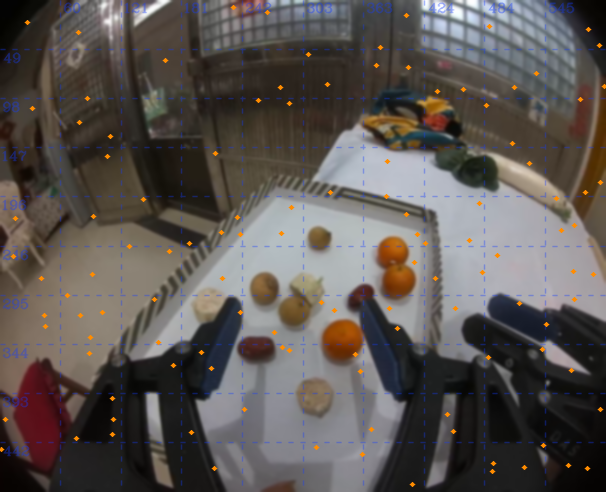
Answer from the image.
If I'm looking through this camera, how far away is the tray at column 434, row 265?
Approximately 209 mm.
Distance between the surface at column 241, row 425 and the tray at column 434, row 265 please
Approximately 225 mm.
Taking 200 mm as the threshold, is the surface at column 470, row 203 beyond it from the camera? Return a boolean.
True
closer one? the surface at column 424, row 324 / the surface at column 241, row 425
The surface at column 241, row 425.
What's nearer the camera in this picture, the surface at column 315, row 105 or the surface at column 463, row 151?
The surface at column 463, row 151.
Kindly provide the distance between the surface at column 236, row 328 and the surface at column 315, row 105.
Approximately 812 mm.
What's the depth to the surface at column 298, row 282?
Approximately 194 mm.
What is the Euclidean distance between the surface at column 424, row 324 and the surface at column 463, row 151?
Approximately 460 mm.
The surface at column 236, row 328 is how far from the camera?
Approximately 107 mm.
